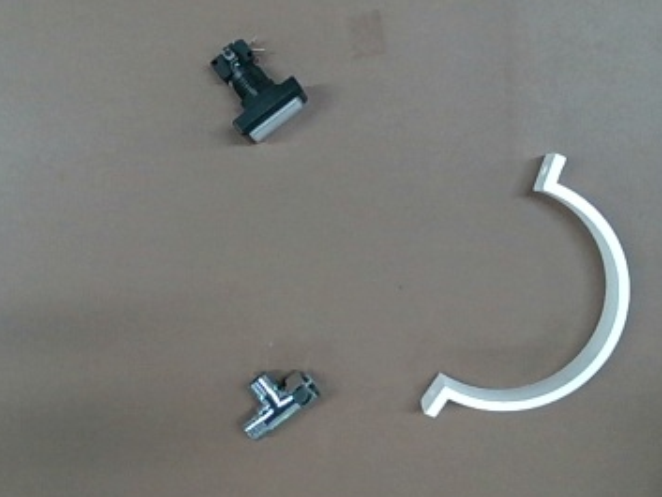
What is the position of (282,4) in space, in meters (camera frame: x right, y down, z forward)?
(-0.034, -0.165, 0.494)

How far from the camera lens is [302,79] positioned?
0.499 metres

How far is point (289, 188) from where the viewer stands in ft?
1.660

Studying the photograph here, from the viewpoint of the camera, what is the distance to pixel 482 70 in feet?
1.637

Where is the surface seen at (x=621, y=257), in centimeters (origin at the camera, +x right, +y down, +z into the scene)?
(18.8, 0.6, 49.2)

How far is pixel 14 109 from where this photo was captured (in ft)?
1.640

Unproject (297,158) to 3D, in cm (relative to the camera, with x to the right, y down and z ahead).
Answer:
(-2.4, -6.2, 50.4)

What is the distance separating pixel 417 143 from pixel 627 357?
0.679 ft

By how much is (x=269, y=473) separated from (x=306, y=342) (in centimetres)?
10.2

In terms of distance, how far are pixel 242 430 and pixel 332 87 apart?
25.1 centimetres

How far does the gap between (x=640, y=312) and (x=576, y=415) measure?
83mm

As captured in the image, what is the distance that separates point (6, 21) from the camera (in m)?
0.494

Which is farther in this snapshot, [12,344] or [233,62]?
[12,344]

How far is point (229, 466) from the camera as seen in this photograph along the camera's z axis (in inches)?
20.69

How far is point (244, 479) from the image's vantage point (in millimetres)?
526

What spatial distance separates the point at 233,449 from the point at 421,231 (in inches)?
8.14

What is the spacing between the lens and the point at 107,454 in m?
0.525

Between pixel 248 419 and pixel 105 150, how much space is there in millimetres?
218

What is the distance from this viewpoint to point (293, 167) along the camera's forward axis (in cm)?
50.5

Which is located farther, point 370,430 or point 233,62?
point 370,430
